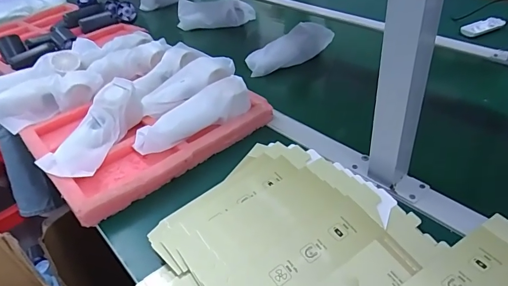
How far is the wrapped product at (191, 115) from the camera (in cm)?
56.4
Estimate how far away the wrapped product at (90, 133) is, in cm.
56.3
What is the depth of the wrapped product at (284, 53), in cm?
78.7
